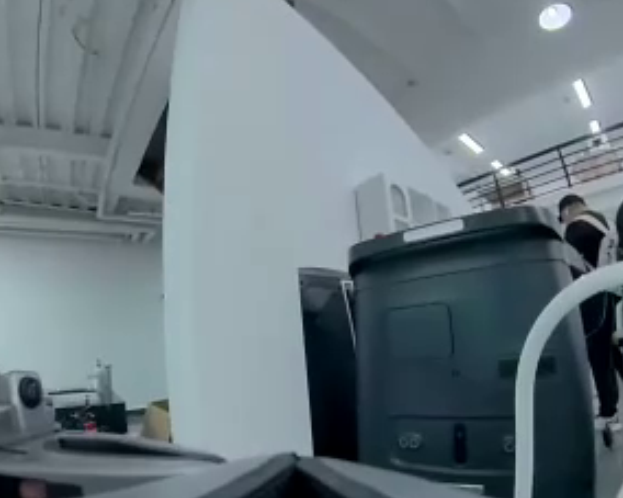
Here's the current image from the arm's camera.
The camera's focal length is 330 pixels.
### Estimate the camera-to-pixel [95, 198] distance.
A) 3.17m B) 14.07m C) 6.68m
A)

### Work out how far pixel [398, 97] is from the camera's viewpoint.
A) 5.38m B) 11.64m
A)

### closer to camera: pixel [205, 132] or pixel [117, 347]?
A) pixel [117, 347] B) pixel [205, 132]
B)

